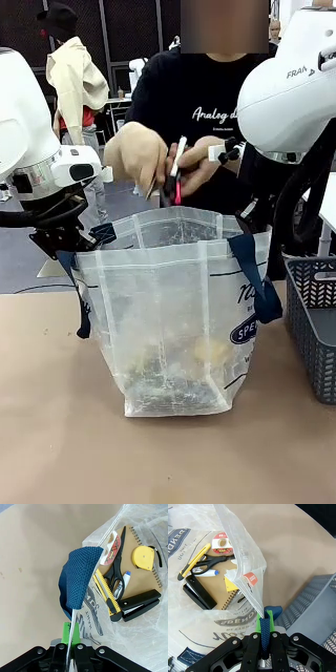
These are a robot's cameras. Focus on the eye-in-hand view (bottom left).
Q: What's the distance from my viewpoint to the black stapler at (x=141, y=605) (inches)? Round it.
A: 12 in.
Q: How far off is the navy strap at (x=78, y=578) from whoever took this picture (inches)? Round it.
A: 5 in.
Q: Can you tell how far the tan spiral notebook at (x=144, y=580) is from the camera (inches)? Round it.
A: 13 in.
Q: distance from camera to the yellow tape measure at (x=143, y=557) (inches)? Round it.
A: 12 in.
